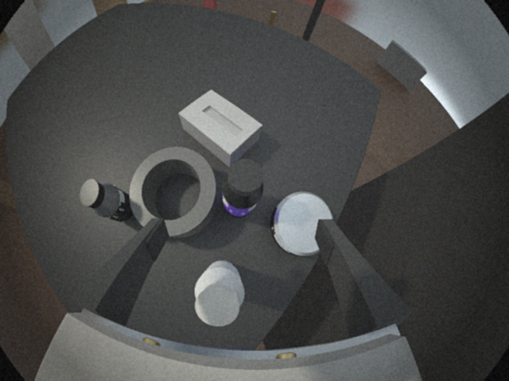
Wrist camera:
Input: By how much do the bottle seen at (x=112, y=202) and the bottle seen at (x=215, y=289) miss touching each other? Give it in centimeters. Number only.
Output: 12.7
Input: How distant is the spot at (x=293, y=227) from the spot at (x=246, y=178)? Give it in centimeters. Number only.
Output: 10.4
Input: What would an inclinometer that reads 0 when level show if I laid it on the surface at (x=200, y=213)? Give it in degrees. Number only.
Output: 1
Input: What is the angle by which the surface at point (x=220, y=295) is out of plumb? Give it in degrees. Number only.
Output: 90
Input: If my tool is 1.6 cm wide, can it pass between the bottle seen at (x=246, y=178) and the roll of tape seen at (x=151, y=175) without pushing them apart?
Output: Nope.
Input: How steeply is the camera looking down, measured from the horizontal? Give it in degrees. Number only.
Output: 72
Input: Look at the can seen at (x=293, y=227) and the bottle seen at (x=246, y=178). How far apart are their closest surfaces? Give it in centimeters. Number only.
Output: 2.7
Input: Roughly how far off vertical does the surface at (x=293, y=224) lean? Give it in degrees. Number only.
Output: 90
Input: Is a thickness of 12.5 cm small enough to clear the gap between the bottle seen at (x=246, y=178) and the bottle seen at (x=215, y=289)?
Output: Nope.
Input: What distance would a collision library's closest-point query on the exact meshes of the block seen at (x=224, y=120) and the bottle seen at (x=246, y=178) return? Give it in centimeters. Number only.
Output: 3.4
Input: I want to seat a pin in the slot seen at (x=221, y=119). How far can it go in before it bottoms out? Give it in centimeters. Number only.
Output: 0.5
